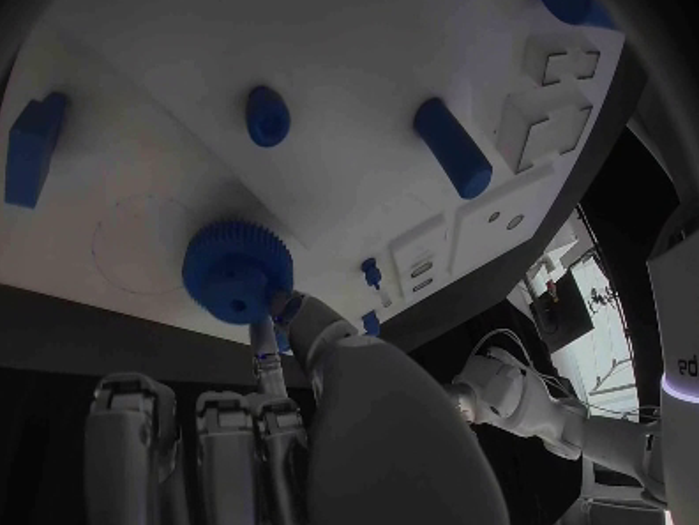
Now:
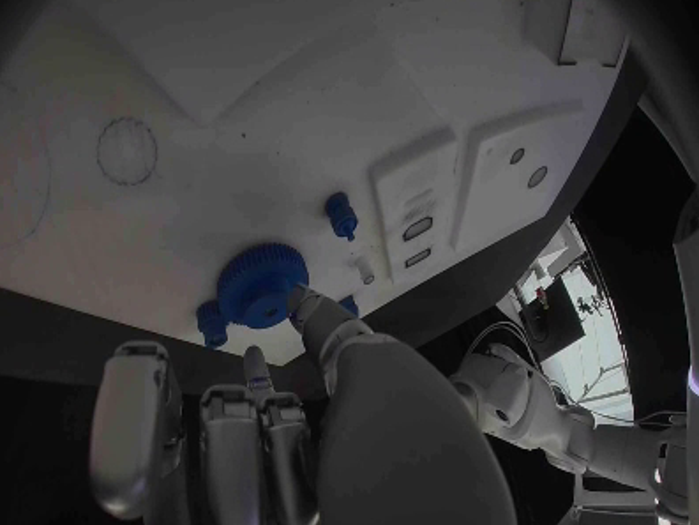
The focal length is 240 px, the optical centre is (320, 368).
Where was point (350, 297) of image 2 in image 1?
[372, 312]
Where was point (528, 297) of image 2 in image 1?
[539, 290]
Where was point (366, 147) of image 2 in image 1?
[388, 234]
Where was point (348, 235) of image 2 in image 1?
[375, 284]
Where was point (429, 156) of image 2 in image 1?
[428, 234]
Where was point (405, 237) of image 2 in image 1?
[412, 275]
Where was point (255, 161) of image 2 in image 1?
[325, 251]
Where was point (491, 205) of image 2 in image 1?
[477, 245]
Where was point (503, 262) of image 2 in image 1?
[499, 273]
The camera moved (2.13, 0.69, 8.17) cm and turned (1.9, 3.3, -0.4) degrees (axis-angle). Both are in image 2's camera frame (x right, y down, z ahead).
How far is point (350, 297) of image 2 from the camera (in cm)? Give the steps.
In image 1: (372, 312)
Lens distortion: too large to triangulate
Estimated depth ≈ 22.0 cm
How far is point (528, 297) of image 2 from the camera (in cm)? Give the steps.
In image 1: (539, 290)
Lens distortion: too large to triangulate
Estimated depth ≈ 128.6 cm
